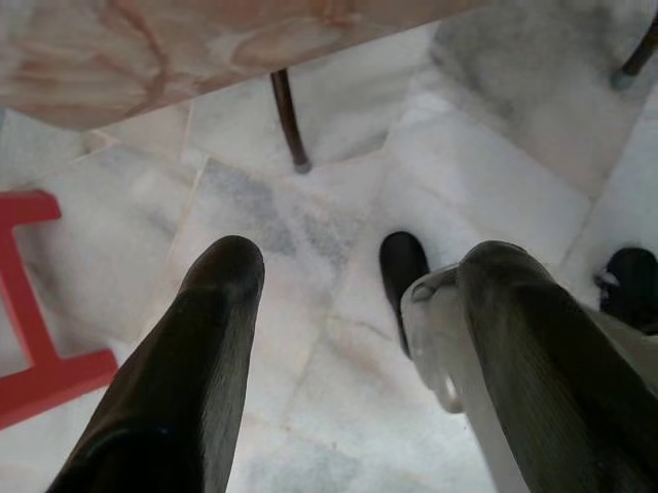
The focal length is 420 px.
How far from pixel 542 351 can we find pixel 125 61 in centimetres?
36.1

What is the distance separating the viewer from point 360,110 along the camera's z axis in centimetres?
62.4

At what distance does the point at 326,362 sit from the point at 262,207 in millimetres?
258

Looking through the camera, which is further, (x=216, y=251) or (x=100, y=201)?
(x=100, y=201)

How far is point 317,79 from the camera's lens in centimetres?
62.7

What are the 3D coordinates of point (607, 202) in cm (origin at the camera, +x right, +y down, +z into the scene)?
(40.0, -6.4, 59.6)

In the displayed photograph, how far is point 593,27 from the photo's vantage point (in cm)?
58.9

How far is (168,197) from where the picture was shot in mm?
658

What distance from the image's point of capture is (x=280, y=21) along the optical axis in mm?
321

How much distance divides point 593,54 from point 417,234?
360mm

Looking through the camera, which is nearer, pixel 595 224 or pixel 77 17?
pixel 77 17

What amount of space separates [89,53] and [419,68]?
1.495 ft

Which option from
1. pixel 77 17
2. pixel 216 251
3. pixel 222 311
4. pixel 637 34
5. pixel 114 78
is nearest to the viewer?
pixel 222 311

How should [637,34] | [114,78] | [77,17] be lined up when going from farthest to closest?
[637,34], [114,78], [77,17]

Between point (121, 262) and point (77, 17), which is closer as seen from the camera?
point (77, 17)

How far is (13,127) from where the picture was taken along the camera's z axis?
26.75 inches

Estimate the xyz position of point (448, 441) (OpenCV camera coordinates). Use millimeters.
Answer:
(180, 297, 631)

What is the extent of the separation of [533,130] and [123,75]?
53.6 centimetres

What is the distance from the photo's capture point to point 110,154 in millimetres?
665

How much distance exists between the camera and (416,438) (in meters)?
0.636

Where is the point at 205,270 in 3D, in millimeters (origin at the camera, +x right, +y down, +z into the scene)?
(-26, 5, 84)

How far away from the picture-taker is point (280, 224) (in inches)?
25.27

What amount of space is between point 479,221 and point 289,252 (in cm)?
28.9
